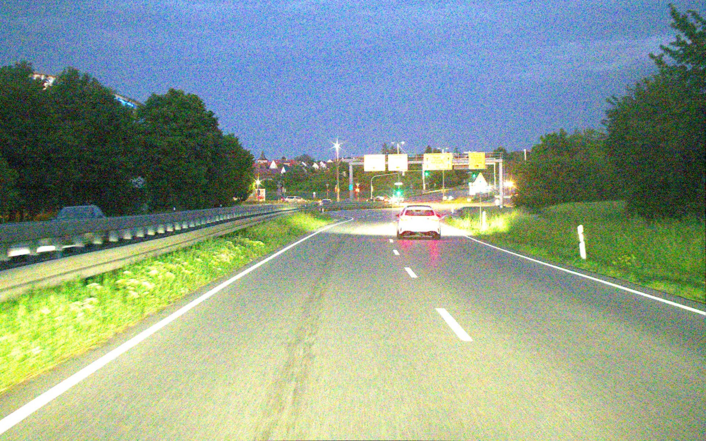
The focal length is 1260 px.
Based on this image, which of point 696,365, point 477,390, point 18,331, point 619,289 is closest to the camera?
point 477,390

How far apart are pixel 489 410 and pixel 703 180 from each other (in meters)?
43.2

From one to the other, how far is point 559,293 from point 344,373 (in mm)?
10801

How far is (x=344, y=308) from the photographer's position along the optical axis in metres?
17.7

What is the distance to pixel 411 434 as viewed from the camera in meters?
8.31

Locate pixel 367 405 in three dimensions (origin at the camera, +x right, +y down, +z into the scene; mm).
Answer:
(128, 1402, 9370)

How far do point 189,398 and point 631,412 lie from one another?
3.29m

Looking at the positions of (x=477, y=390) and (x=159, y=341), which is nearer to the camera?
(x=477, y=390)

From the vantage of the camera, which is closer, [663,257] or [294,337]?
[294,337]

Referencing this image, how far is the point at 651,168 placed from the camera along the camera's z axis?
55384 millimetres

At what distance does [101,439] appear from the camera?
314 inches

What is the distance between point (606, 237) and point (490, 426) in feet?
109

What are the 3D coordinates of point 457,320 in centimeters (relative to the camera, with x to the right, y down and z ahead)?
(136, 133, 1611)

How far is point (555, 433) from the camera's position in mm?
8458

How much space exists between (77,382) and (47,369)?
378 mm

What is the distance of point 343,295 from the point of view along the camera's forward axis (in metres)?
20.0

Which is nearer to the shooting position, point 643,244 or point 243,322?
point 243,322

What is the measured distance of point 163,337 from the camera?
13.9 meters

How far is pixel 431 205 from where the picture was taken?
173 feet

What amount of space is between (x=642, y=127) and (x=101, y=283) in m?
41.9

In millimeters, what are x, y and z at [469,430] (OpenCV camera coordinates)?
(797, 1438, 8480)

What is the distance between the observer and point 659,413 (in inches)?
360

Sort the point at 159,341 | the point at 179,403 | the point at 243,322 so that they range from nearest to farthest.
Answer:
the point at 179,403 → the point at 159,341 → the point at 243,322
